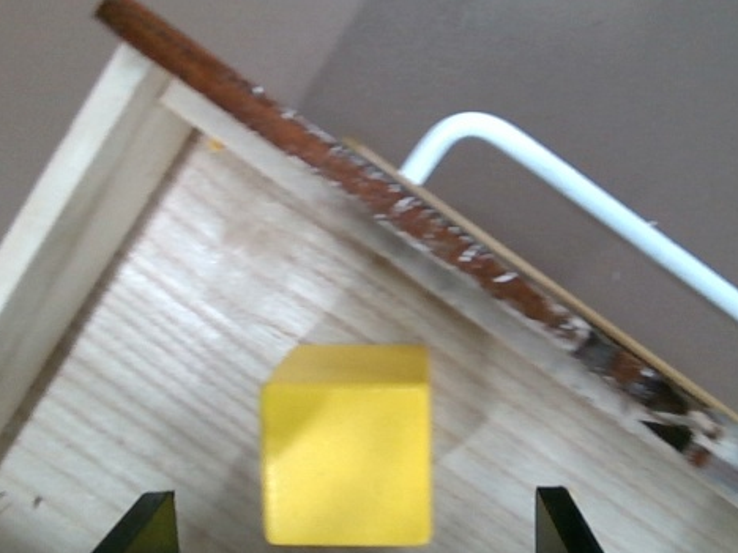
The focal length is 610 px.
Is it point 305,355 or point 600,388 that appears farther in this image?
point 305,355

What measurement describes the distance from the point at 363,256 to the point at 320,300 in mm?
22

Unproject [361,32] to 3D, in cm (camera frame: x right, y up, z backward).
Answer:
(-0.3, 12.5, -31.2)

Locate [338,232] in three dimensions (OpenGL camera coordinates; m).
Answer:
(-0.011, 0.015, -0.215)

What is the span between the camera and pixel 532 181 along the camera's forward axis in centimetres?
31.4

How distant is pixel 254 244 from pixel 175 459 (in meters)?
0.087

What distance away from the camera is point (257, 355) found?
224mm

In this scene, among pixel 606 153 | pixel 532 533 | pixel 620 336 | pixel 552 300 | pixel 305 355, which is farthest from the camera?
pixel 606 153

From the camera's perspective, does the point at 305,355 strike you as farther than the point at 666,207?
No

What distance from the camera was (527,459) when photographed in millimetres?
222

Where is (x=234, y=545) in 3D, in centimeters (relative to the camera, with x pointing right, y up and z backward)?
(-5.2, -10.4, -23.6)

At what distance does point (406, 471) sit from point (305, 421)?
3.1 cm

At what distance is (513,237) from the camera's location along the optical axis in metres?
0.322

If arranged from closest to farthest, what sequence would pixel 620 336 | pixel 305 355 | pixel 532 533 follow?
pixel 620 336 < pixel 305 355 < pixel 532 533

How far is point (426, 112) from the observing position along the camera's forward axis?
1.034 ft

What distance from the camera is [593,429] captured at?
0.218m

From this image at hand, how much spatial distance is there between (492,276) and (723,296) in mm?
82

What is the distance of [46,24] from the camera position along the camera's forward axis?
0.324 m

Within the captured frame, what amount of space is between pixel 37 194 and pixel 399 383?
0.112 m

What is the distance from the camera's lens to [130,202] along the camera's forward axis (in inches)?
8.08

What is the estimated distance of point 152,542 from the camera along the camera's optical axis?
137 millimetres

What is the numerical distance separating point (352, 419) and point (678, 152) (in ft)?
0.775
